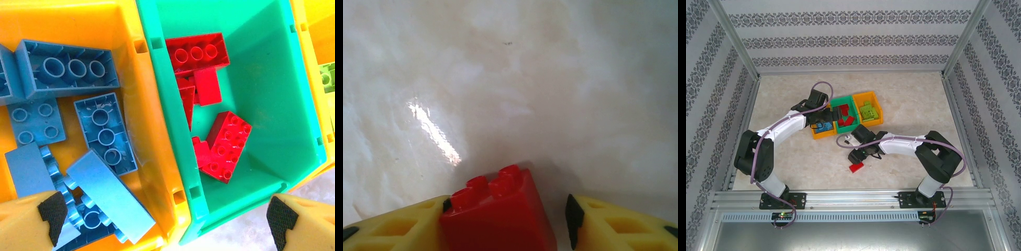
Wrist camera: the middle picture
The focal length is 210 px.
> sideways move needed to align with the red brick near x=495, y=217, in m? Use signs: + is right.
-0.006
